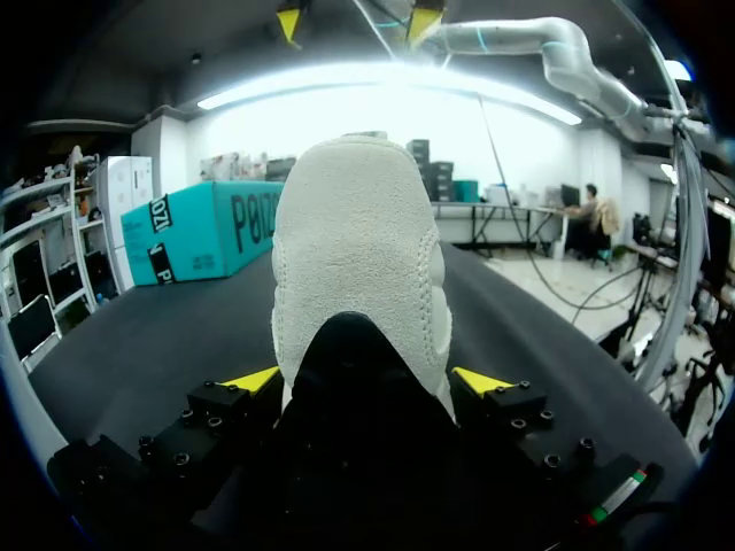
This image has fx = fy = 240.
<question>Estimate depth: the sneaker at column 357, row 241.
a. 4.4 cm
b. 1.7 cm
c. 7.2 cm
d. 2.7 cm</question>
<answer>c</answer>
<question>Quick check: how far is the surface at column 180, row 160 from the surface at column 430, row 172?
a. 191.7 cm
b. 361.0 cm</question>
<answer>b</answer>
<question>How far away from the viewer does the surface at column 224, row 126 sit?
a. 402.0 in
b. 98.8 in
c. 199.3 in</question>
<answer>b</answer>
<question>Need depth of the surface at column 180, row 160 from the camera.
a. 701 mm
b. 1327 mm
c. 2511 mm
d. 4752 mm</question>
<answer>c</answer>
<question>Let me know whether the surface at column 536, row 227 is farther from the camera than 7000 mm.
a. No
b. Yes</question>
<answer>a</answer>
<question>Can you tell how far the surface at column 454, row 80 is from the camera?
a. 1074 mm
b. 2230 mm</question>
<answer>b</answer>
